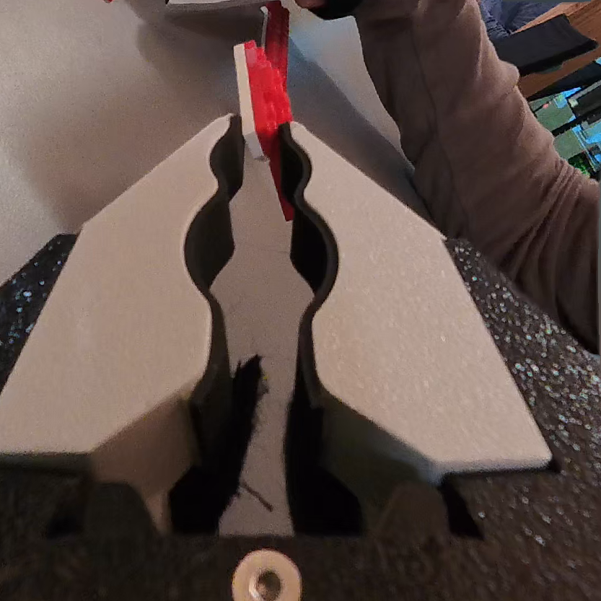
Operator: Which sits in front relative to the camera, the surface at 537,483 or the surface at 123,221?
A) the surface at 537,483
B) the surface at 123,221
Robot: A)
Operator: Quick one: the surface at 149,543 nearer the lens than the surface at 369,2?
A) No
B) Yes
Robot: B)
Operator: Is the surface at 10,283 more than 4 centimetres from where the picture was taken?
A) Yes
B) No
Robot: A)
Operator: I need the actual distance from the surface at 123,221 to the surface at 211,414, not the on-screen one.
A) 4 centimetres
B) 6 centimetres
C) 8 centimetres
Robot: A)
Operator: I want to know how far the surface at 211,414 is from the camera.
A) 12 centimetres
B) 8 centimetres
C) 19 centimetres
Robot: B)
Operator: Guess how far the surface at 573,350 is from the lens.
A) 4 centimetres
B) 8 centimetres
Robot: B)
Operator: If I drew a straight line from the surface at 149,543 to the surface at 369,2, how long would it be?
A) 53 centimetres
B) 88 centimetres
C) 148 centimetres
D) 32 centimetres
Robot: D)
